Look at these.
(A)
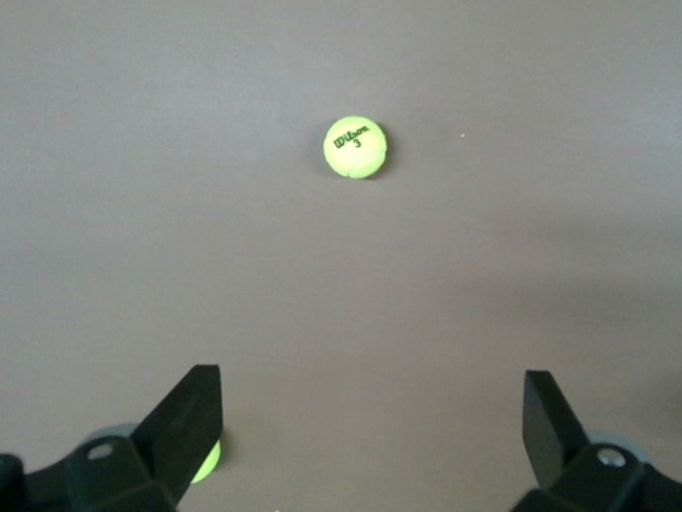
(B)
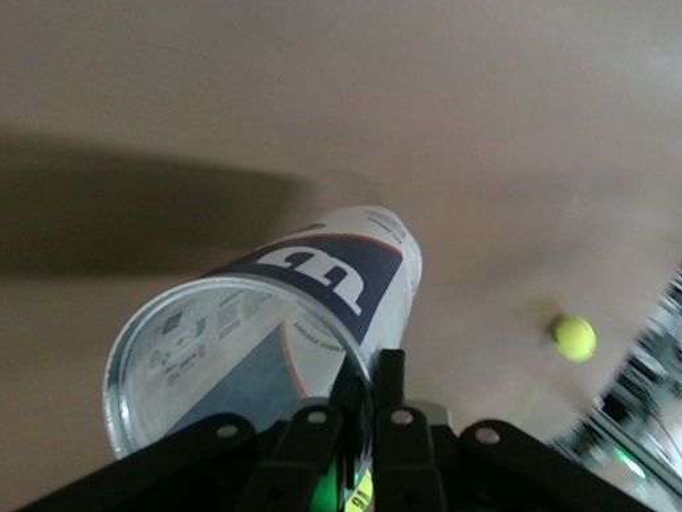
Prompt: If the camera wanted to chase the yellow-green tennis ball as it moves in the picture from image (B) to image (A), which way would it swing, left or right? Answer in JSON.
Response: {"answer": "left"}

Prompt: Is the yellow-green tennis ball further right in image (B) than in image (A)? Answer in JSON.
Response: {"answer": "yes"}

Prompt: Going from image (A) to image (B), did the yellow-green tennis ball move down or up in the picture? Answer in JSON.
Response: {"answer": "down"}

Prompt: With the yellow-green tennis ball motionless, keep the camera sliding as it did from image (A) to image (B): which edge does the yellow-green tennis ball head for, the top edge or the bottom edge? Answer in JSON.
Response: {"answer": "the bottom edge"}

